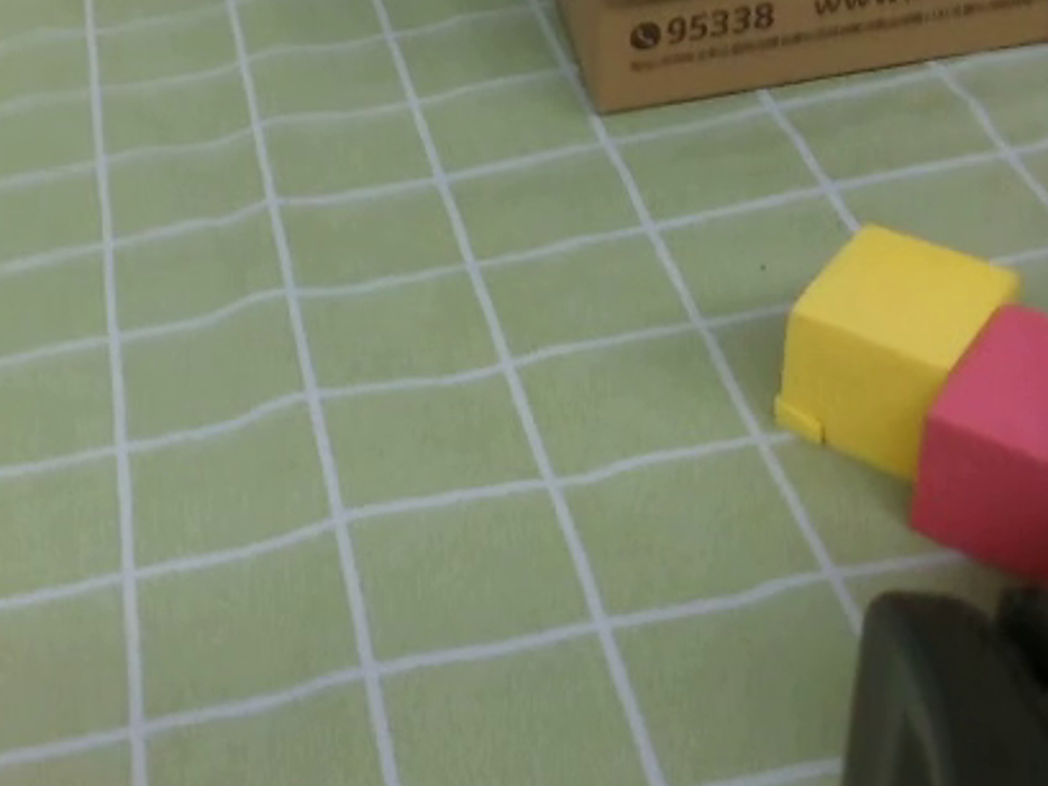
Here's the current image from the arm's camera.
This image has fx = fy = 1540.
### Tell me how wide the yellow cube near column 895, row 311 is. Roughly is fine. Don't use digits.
Three centimetres.

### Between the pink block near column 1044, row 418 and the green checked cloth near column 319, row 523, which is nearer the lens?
The pink block.

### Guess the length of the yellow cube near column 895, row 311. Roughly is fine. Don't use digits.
Five centimetres.

